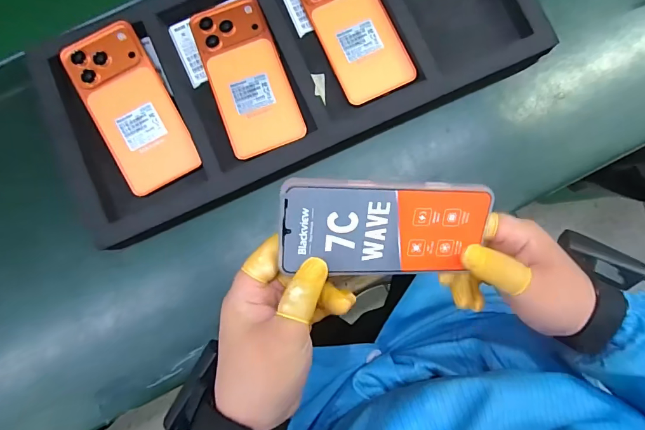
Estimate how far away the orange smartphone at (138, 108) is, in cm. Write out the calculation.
Edge pixels: (90, 34), (172, 182)
Real size parallel to the image plane ≈ 16.5 cm
Apparent size = √((172 − 90)² + (182 − 34)²) = 169 px
Focal length ≈ 380 px
Depth = focal length × real size / apparent size = 380 × 16.5 / 169 = 37.1 cm
